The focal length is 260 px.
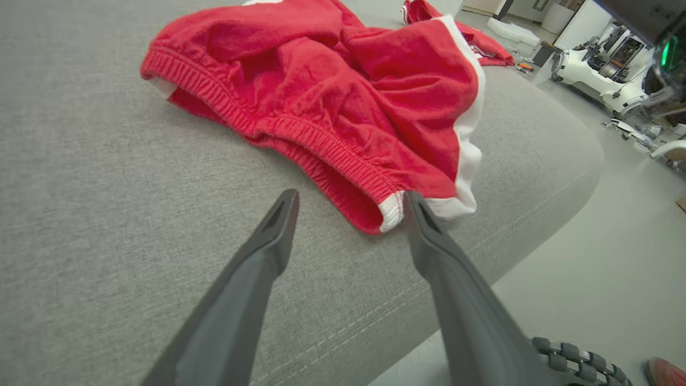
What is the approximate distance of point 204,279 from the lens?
13.3 centimetres

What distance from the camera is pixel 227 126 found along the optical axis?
18.5 centimetres

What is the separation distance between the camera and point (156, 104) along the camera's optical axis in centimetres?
17.9

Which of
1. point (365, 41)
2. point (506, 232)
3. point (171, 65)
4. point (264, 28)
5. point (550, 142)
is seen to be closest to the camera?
point (171, 65)

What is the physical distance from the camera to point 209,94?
0.160 m

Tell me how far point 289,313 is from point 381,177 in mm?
93

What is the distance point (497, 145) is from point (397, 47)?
0.186 meters

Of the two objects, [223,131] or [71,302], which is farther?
[223,131]

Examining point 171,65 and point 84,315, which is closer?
point 84,315

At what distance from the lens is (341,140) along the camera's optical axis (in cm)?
16.5

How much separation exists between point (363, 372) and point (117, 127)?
0.213 m

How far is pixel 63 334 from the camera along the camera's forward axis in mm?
103

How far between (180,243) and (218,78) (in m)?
0.103

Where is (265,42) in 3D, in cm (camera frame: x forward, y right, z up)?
(17.8, -5.3, 9.7)

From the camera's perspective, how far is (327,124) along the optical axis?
164 millimetres

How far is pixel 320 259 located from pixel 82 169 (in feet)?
0.471

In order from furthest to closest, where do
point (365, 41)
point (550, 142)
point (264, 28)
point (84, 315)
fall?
point (550, 142), point (365, 41), point (264, 28), point (84, 315)

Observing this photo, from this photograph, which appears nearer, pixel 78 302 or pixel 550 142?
pixel 78 302

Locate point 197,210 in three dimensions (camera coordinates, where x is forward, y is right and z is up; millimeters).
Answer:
(148, -83, -15)

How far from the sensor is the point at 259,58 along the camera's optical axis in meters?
0.182

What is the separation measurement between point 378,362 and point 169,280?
0.415 feet

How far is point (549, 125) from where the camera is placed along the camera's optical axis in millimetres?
383

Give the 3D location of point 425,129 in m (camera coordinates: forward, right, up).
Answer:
(0.175, 0.056, 0.036)
